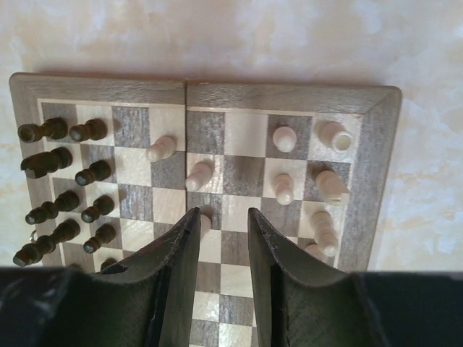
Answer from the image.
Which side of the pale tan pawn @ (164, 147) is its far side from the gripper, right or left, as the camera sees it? left
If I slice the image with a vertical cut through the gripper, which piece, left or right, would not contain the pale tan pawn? right
